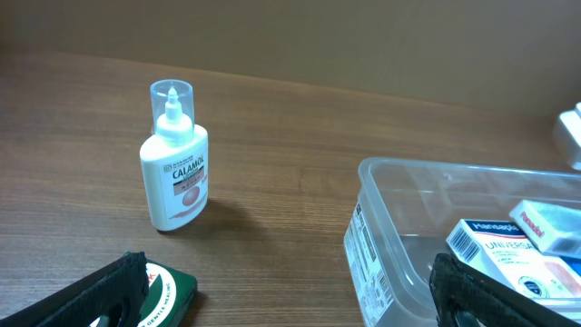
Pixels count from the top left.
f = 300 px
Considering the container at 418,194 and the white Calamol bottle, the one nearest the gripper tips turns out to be the white Calamol bottle.
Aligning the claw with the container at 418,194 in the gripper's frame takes 126 mm right and 81 mm down.
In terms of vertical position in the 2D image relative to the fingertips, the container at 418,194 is further up.
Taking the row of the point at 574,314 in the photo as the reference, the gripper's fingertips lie above it.
